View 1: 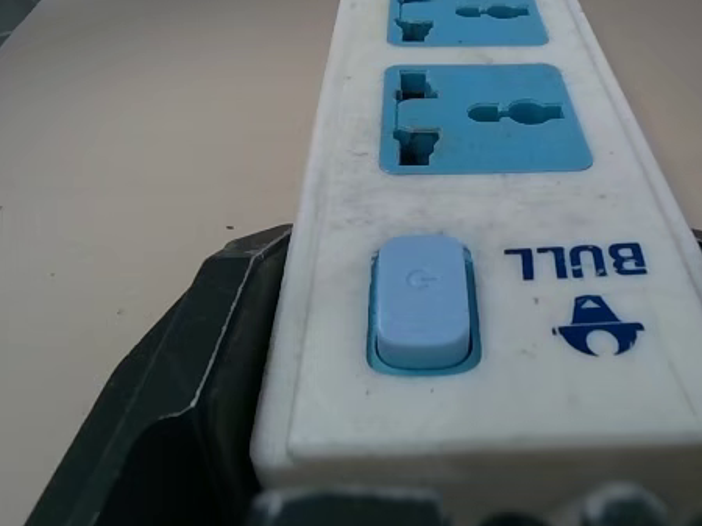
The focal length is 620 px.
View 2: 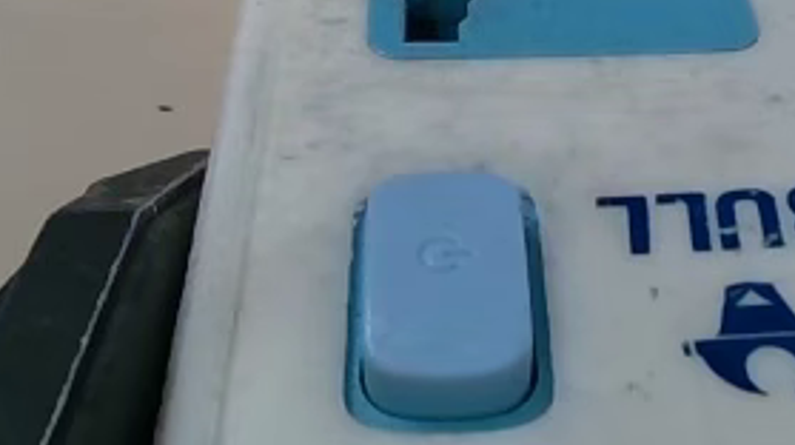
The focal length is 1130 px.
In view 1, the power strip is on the right.
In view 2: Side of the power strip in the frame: right.
